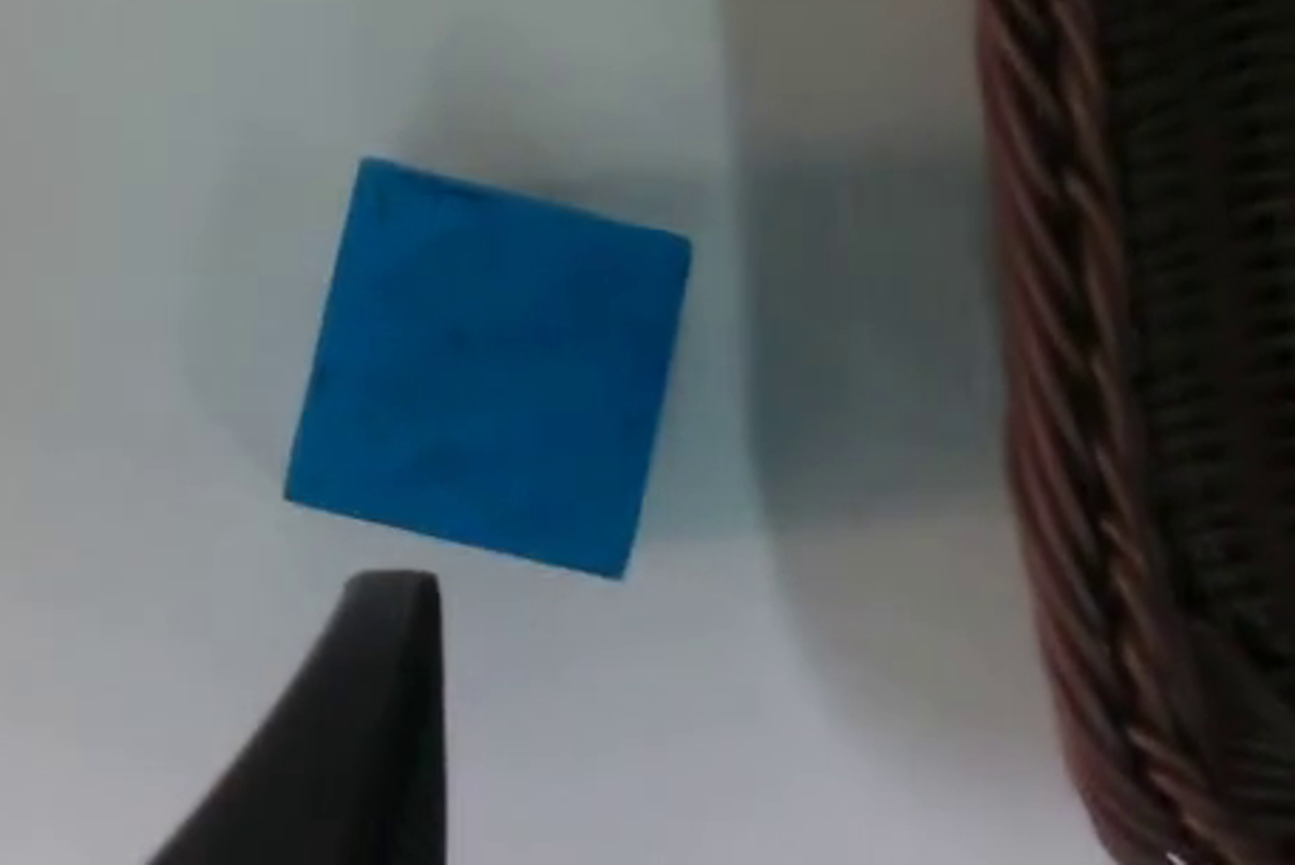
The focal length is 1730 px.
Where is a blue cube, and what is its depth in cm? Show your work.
Pixel: (500, 327)
Edge pixels: (453, 541), (532, 198)
Size in pixels = √((532 − 453)² + (541 − 198)²) = 352 px
Physical size ≈ 4.8 cm
Depth = focal length × physical size ÷ size in pixels = 1730 × 4.8 ÷ 352 = 23.6 cm
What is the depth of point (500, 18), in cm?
29.7
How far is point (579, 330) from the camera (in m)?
0.241
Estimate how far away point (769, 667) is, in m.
0.285
